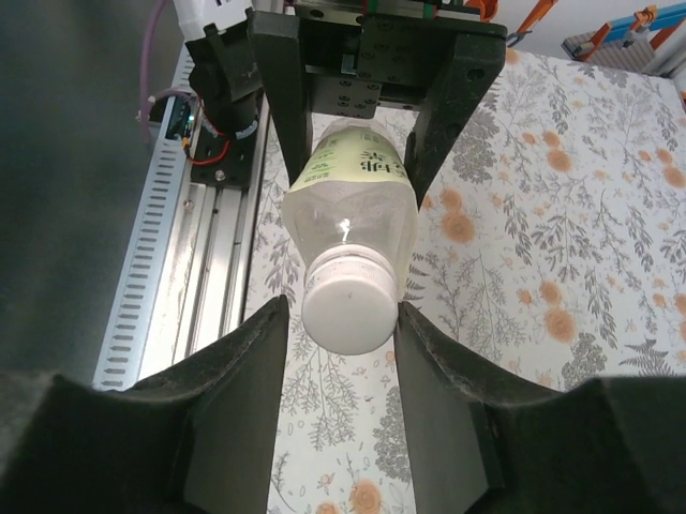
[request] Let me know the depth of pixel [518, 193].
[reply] 59.1 centimetres.
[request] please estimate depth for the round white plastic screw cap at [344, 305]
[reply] 13.1 centimetres.
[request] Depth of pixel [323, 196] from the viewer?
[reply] 15.7 centimetres.
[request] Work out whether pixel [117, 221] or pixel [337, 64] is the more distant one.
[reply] Pixel [117, 221].
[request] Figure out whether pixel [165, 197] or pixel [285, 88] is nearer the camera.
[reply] Pixel [285, 88].
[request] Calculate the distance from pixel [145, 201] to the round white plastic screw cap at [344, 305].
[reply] 43.1 centimetres.
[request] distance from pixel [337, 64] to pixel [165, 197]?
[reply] 34.5 centimetres.
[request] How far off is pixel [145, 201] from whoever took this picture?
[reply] 48.6 centimetres.
